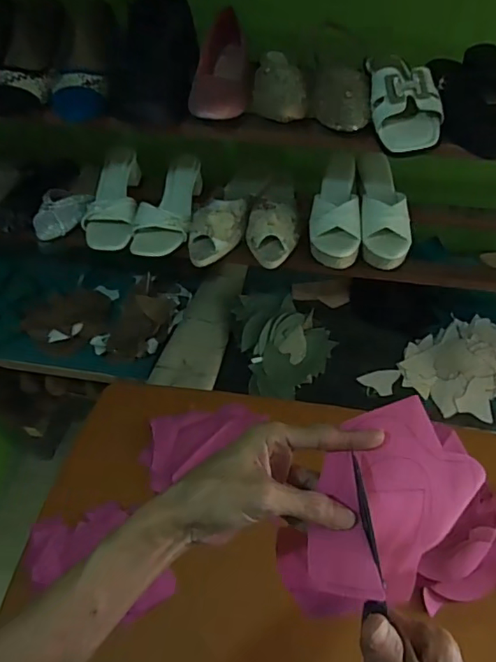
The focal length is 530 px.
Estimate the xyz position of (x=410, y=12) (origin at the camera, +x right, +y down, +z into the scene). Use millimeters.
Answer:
(278, -543, 931)

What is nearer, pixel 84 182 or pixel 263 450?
pixel 263 450

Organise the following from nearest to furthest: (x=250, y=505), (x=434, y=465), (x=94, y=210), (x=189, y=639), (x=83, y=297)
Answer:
(x=250, y=505), (x=434, y=465), (x=189, y=639), (x=94, y=210), (x=83, y=297)

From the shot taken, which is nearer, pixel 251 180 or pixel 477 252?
pixel 251 180

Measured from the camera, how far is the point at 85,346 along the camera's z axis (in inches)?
43.36

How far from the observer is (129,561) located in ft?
1.176

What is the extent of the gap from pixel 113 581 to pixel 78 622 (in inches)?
1.26

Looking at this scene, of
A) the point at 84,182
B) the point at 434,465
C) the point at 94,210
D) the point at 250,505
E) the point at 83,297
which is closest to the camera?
the point at 250,505

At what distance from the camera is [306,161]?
103.1 cm

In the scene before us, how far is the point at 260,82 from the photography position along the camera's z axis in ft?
2.408

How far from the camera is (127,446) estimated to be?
0.828m

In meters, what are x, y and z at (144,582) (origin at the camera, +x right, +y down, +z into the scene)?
(-0.071, 0.173, 0.360)

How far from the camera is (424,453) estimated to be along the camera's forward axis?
1.303ft

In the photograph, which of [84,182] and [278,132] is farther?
[84,182]

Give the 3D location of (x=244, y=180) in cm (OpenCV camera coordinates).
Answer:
(-0.6, -28.4, 102.5)

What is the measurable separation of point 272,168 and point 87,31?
387 mm

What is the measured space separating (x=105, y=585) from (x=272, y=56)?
77.5 cm

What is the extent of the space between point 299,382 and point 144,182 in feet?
1.583

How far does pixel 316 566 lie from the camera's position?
35.9 centimetres

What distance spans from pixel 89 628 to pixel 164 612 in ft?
1.300

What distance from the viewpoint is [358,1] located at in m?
0.939

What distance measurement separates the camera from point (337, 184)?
92.6 cm

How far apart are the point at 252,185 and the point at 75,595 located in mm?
823
